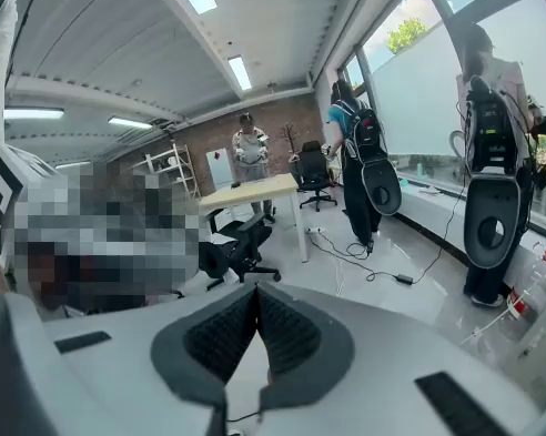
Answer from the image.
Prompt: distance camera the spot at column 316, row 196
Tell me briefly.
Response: From the lens, the spot at column 316, row 196 is about 113.5 inches away.

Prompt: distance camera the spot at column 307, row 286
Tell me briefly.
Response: From the lens, the spot at column 307, row 286 is about 51.6 inches away.

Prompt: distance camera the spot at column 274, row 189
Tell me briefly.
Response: From the lens, the spot at column 274, row 189 is about 55.4 inches away.

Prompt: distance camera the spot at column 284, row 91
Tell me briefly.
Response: From the lens, the spot at column 284, row 91 is about 130.5 inches away.

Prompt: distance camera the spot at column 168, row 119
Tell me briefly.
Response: From the lens, the spot at column 168, row 119 is about 132.4 inches away.

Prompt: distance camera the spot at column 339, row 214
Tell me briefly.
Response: From the lens, the spot at column 339, row 214 is about 96.8 inches away.

